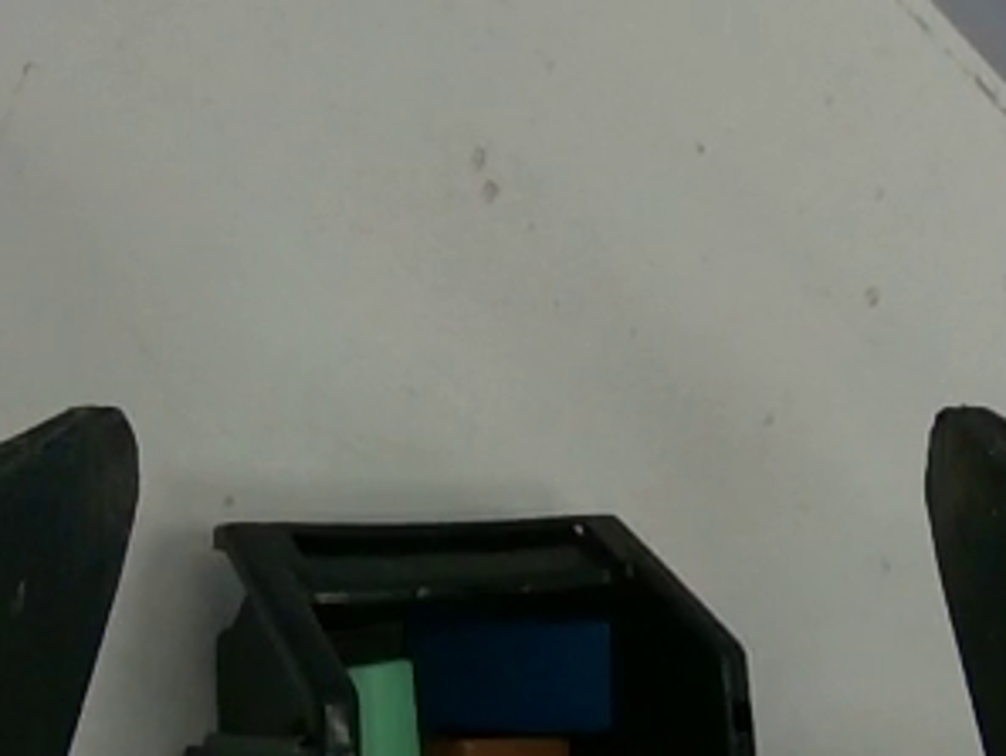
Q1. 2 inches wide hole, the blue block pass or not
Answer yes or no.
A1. yes

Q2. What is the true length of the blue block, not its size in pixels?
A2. approx. 2.0 inches

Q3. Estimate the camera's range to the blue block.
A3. approx. 13.8 inches

